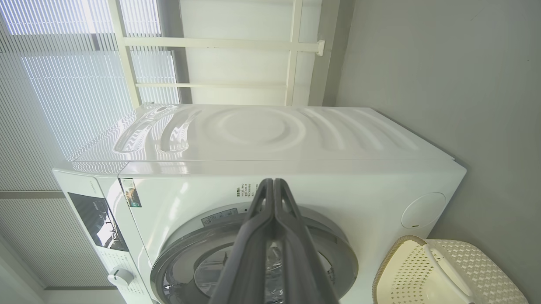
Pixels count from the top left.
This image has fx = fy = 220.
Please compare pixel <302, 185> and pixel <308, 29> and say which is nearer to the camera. Pixel <302, 185>.
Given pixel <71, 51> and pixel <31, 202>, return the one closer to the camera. Pixel <71, 51>.
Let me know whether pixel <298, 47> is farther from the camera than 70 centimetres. Yep.
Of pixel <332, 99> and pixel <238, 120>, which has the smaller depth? Pixel <238, 120>.
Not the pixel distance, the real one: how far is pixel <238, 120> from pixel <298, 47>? 76.2 centimetres.
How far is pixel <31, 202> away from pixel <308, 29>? 231.4 centimetres.
